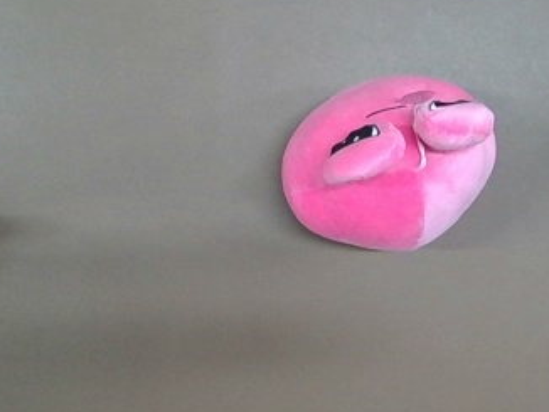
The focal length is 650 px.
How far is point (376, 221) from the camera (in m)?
0.54
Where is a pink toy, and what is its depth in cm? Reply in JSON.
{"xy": [386, 163], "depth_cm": 46.9}
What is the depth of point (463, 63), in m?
0.63
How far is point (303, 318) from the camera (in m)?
0.67
